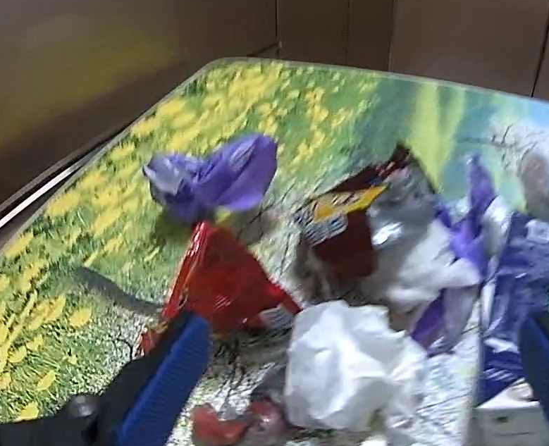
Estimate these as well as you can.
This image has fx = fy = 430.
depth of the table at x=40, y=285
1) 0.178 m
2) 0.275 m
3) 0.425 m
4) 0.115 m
2
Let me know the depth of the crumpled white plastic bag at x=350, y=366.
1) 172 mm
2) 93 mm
1
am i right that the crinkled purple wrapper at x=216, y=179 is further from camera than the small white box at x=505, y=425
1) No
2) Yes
2
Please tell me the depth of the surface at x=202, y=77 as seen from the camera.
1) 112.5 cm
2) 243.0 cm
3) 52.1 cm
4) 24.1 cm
3
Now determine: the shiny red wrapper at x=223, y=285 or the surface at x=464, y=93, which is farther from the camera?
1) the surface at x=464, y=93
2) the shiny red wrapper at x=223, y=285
1
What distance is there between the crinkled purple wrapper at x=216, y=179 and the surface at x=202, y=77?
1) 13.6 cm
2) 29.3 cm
2
